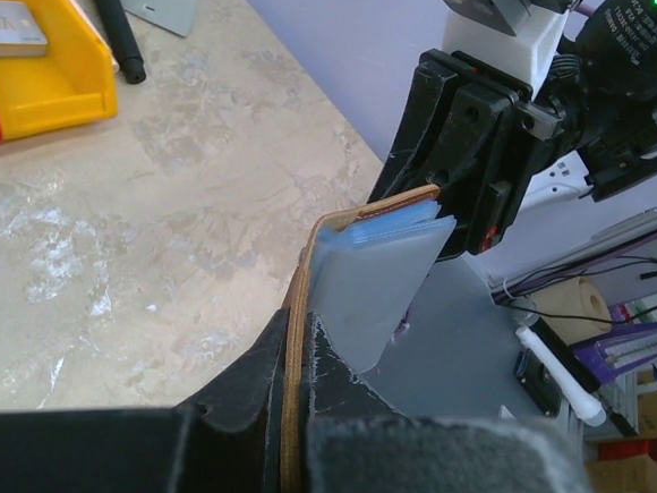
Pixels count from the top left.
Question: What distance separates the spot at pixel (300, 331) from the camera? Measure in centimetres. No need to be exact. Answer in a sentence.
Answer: The camera is 12cm from the spot at pixel (300, 331).

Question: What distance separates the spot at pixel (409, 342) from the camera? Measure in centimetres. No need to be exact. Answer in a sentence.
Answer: The camera is 65cm from the spot at pixel (409, 342).

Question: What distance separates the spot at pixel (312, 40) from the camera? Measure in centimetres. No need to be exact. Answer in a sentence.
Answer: The camera is 79cm from the spot at pixel (312, 40).

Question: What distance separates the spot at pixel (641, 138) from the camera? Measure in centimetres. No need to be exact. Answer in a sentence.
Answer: The camera is 28cm from the spot at pixel (641, 138).

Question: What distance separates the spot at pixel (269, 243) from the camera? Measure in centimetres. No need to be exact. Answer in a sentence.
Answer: The camera is 58cm from the spot at pixel (269, 243).

